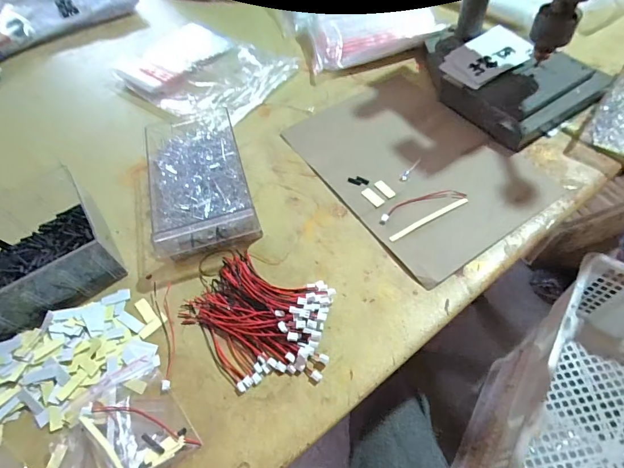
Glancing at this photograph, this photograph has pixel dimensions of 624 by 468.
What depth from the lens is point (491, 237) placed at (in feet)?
1.26

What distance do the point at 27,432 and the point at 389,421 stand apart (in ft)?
1.31

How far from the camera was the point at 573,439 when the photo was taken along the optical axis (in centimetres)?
63.5

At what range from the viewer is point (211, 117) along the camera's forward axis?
513 millimetres

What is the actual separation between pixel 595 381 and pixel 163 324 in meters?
0.75

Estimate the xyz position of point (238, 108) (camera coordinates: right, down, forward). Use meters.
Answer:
(-0.103, -0.178, 0.532)

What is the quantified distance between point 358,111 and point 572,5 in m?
0.25

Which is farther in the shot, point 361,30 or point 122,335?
point 361,30

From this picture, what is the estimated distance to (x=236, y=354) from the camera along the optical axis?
1.132ft

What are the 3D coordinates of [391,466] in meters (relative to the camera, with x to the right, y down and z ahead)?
(0.098, 0.286, 0.464)

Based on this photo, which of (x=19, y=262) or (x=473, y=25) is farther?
(x=473, y=25)

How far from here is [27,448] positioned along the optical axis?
1.030 ft

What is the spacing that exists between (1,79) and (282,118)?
0.50 metres

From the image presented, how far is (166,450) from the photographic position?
0.30 meters

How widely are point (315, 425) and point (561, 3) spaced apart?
49.5 centimetres

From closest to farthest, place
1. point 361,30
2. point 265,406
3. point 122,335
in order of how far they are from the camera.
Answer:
point 265,406
point 122,335
point 361,30

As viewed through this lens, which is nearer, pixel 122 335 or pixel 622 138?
pixel 122 335

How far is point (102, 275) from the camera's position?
38.7 centimetres

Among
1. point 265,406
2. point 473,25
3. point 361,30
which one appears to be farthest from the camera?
point 361,30

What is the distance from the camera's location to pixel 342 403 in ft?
1.04

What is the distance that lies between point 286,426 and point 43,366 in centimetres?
22.6

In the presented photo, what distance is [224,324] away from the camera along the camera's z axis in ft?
1.18

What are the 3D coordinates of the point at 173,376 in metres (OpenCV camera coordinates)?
(-0.125, 0.129, 0.341)
